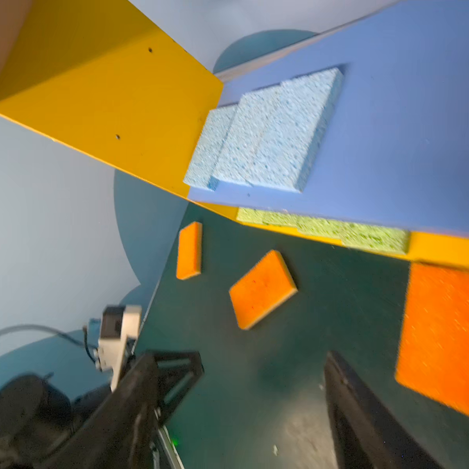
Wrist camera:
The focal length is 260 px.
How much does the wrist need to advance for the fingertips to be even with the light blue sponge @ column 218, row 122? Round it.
For the fingertips to be even with the light blue sponge @ column 218, row 122, the arm must advance 36 centimeters.

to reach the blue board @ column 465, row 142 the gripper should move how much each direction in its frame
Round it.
The end effector reaches the blue board with its fingertips after moving 15 centimeters right, 5 centimeters up and 11 centimeters forward.

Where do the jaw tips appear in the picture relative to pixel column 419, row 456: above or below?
In the picture, the jaw tips are above pixel column 419, row 456.

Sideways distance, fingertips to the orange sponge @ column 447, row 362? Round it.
The lateral shift required before the jaws line up with the orange sponge @ column 447, row 362 is 20 centimeters right.

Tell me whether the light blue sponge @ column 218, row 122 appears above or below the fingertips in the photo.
In the photo, the light blue sponge @ column 218, row 122 is above the fingertips.

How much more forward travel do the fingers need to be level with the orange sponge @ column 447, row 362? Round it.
The along-axis distance from the fingertips to the orange sponge @ column 447, row 362 works out to 9 centimeters.

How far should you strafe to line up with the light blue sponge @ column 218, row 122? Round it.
The arm's lateral step to align the jaws with the light blue sponge @ column 218, row 122 is 2 centimeters left.

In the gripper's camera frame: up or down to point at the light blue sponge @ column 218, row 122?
For the jaws to point directly at the light blue sponge @ column 218, row 122, the camera frame direction is up.

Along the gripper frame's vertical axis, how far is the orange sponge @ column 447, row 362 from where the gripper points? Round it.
The up/down offset of the orange sponge @ column 447, row 362 from the tool axis, in the gripper's frame, is 13 centimeters down.

